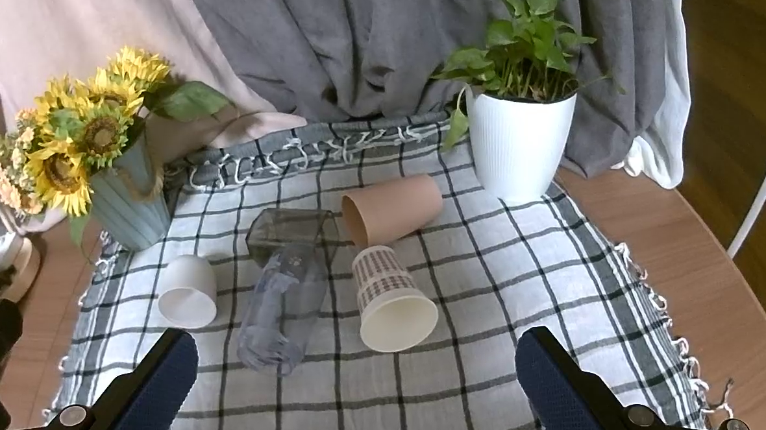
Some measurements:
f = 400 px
**If this photo were printed on thin paper and held up to a light, would the white cup at (187, 301) look to the left or right of the green plant at (522, 129) when seen from the front?**
left

**Is it true or false that the tan cup at (391, 208) lies on the side of the white cup at (187, 301) opposite the right?**
false

**If a hand at the photo's centre reaches for the blue pot at (132, 206), does it go left or right?**
left

